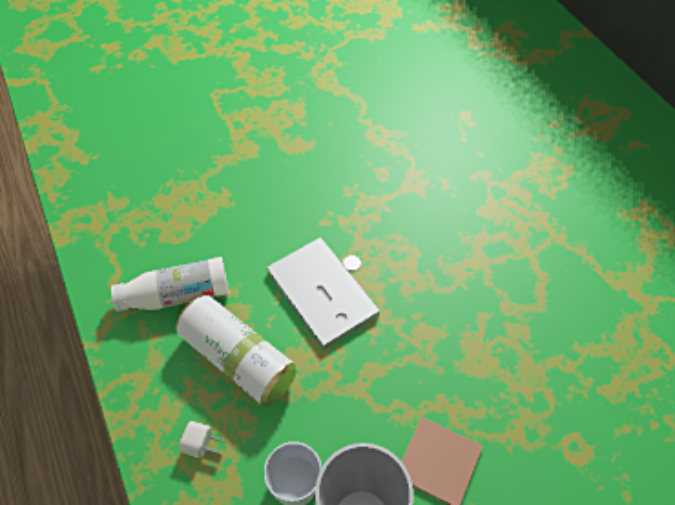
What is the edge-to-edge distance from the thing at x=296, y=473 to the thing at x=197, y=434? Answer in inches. 2 inches.
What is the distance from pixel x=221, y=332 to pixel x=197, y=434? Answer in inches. 4 inches.
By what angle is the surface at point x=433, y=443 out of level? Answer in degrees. 0°.
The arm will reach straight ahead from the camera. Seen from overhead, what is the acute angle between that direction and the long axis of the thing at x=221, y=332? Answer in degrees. 50°.
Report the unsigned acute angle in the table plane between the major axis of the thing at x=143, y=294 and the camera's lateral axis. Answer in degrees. 14°.
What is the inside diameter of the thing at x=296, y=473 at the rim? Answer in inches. 2 inches.
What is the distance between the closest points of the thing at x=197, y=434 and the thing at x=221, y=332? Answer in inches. 2 inches.
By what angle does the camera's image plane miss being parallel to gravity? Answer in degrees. 57°.
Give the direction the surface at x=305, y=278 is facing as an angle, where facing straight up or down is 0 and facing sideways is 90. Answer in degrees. 0°.
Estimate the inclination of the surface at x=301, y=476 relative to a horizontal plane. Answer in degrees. 0°.
